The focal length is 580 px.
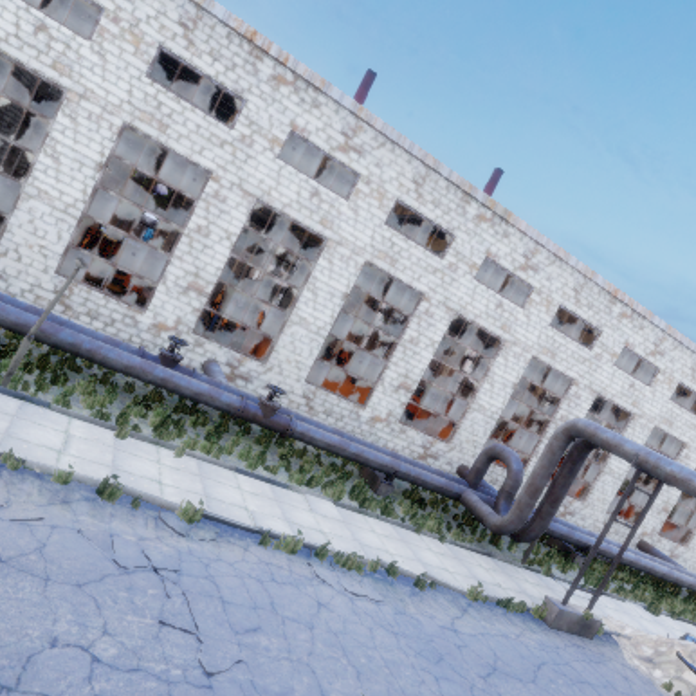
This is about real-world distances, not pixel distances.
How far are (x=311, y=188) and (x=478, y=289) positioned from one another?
313 inches

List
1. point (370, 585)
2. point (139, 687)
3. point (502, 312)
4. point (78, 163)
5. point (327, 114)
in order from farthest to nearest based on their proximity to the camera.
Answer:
1. point (502, 312)
2. point (327, 114)
3. point (78, 163)
4. point (370, 585)
5. point (139, 687)

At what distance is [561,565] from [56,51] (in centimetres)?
2348

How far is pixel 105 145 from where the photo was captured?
18.1 m

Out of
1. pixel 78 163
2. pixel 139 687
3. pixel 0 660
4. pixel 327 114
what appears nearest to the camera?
pixel 0 660

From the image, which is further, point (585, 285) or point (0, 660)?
point (585, 285)

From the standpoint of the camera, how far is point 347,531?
47.6 ft

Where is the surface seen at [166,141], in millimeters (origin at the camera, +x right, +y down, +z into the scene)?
(-5619, -6415, 18573)

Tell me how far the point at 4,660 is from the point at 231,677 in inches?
107

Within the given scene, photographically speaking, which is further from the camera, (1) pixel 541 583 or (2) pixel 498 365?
(2) pixel 498 365

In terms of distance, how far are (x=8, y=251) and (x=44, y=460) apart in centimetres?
986

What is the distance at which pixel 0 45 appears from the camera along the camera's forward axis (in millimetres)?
16726

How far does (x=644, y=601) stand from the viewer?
870 inches

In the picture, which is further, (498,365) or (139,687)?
(498,365)

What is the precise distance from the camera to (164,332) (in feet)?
65.1

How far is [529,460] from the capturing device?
87.4ft

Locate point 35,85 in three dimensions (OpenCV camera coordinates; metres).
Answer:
(-16.08, -13.47, 31.04)

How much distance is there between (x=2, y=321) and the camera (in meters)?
14.2

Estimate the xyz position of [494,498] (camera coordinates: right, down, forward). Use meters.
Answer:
(5.73, 5.86, 21.90)

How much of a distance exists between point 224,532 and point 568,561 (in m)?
15.8

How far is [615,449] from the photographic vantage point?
15.5 metres

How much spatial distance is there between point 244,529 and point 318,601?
2250mm

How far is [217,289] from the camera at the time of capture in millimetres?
38187
